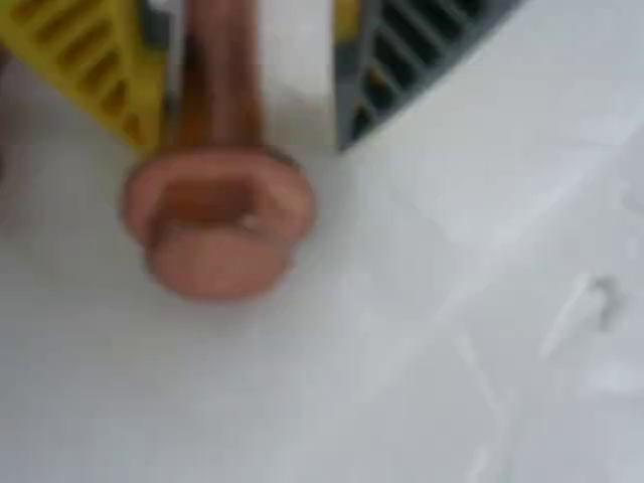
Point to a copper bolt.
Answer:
(216, 216)

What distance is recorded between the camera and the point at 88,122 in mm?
112

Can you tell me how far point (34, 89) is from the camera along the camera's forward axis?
0.109 meters
